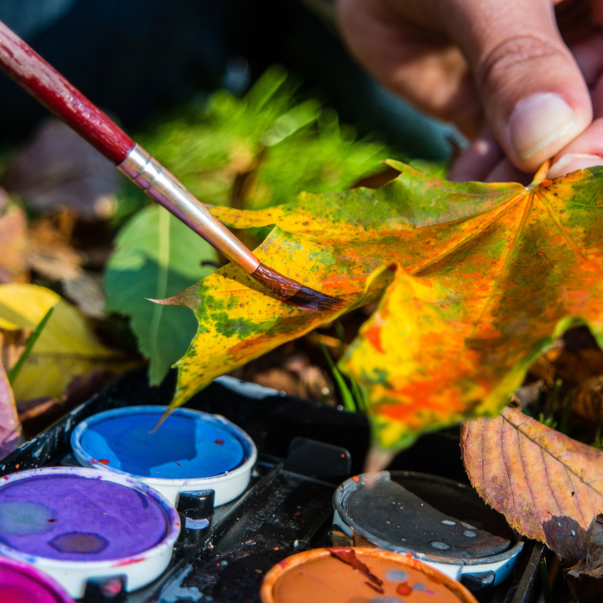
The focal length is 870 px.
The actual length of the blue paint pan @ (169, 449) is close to 3.1cm.
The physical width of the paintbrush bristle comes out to 0.3cm.
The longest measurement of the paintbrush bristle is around 1.4cm.
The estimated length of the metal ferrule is 2.5cm.
